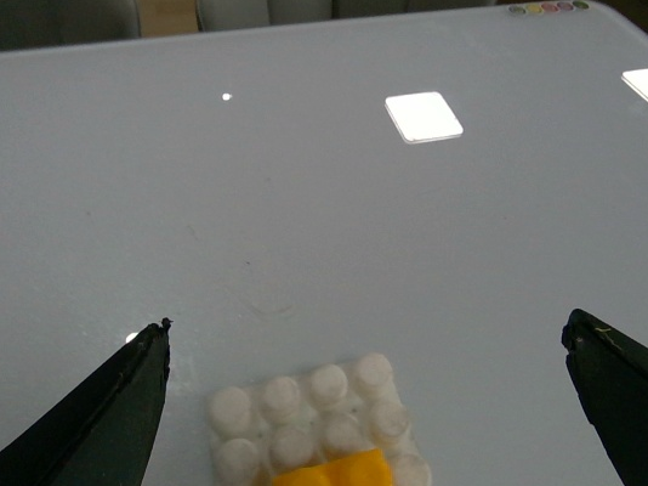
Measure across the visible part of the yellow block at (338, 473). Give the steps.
True span ≈ 5.7 cm
Edges: (283, 473), (391, 473)
Span in the image = 391 - 283 = 108 px
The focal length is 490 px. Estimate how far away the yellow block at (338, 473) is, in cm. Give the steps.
Depth = focal length × true span / span in the image = 490 × 5.7 / 108 = 25.9 cm
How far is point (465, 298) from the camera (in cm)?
39.4
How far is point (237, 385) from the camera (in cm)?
33.8
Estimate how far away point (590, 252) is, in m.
0.435
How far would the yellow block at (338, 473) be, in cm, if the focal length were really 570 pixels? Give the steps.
Depth = focal length × true span / span in the image = 570 × 5.7 / 108 = 30.1 cm
